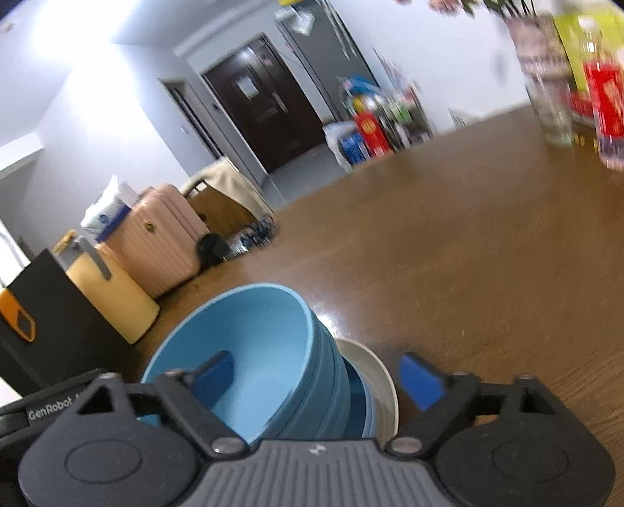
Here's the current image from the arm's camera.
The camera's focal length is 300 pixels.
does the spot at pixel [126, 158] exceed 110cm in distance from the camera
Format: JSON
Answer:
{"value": true}
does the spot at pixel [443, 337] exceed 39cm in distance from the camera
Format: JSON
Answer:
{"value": false}
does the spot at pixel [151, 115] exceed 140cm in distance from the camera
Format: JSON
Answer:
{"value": true}
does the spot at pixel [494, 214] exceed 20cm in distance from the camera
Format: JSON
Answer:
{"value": true}
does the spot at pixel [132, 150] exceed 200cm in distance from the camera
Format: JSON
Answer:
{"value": true}
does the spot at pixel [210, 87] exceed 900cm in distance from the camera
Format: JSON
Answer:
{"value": false}
